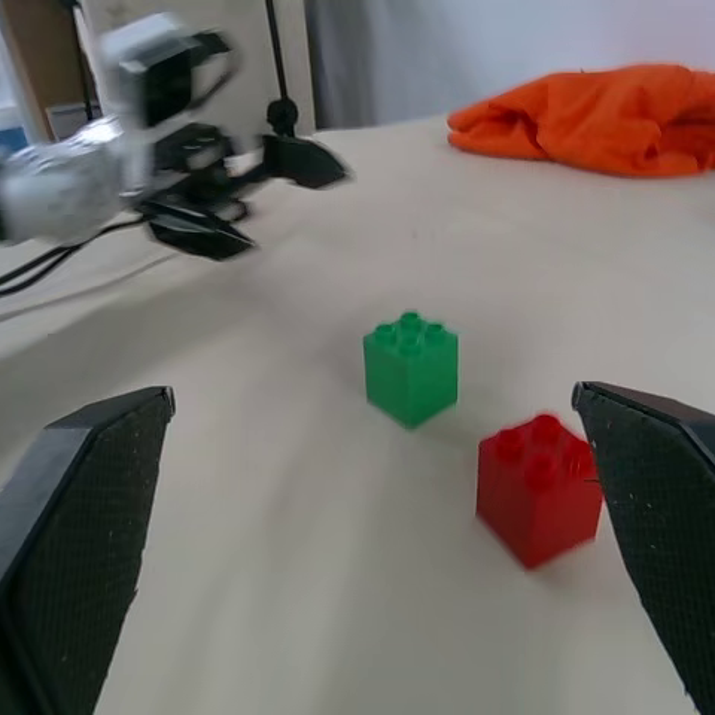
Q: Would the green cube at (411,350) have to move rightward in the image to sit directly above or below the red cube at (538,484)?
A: yes
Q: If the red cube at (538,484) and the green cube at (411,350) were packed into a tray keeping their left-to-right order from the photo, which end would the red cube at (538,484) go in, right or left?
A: right
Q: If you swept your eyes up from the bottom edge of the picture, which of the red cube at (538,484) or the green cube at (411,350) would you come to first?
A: the red cube
